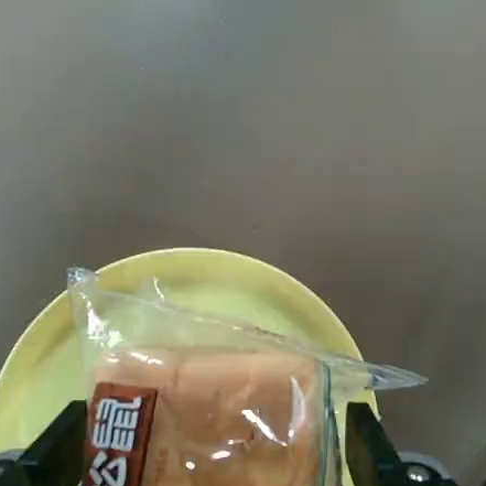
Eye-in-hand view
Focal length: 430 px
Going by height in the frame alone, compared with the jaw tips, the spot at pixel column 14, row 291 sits higher.
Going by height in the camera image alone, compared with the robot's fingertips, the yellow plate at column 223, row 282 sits higher.
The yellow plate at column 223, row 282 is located 7.6 cm from the end effector's fingertips.
